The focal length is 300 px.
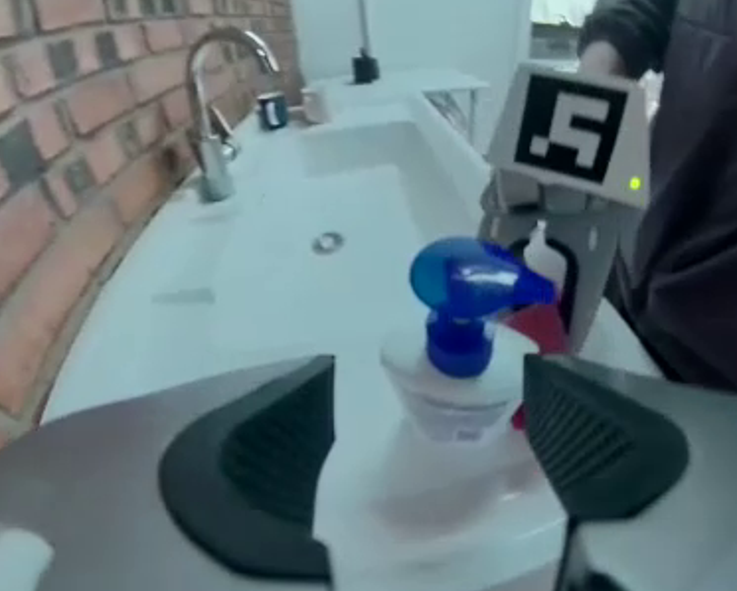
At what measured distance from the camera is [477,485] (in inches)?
7.64

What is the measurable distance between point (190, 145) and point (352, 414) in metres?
0.512

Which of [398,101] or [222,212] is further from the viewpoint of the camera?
[398,101]

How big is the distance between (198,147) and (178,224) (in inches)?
4.85

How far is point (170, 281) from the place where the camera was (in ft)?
1.143

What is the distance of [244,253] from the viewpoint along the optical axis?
1.271ft

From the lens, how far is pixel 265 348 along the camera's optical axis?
0.973 ft

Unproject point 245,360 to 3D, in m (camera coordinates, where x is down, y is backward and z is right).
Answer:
(0.065, -0.290, -0.117)

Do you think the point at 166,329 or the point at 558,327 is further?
the point at 166,329

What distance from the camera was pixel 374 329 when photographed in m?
0.302

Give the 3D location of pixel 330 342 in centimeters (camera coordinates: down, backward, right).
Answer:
(4.6, -29.6, -3.6)

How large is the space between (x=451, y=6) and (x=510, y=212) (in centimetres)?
176.4

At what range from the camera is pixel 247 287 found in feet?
1.150

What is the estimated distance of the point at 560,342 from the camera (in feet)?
0.560

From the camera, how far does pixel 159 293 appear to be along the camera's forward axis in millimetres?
335

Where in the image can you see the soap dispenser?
[449,372]

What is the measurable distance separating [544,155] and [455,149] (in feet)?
1.383

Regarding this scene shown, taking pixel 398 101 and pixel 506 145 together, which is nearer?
pixel 506 145
